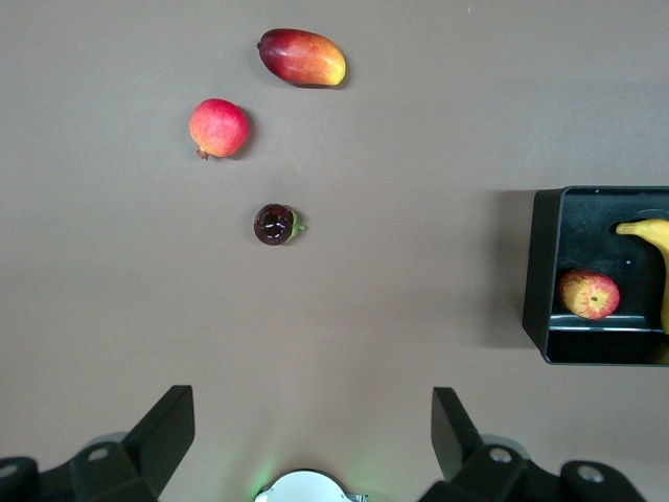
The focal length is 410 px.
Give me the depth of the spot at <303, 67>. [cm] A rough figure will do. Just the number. 54
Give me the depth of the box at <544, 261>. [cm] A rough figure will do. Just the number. 56
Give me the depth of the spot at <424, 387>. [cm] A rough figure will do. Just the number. 67
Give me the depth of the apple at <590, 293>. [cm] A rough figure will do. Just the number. 56
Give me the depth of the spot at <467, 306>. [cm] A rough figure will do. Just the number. 64
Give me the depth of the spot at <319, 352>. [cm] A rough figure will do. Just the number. 67
